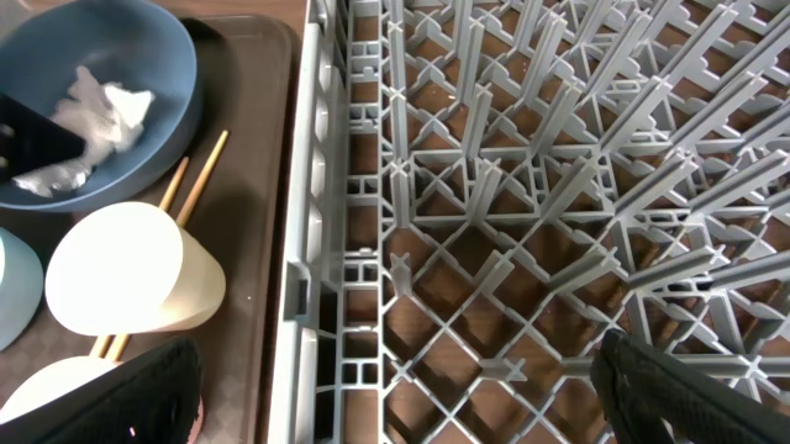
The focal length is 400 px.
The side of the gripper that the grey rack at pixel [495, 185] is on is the right.
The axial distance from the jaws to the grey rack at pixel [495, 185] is 6.1 in.
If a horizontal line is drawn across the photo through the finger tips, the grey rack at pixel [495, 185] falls above it.
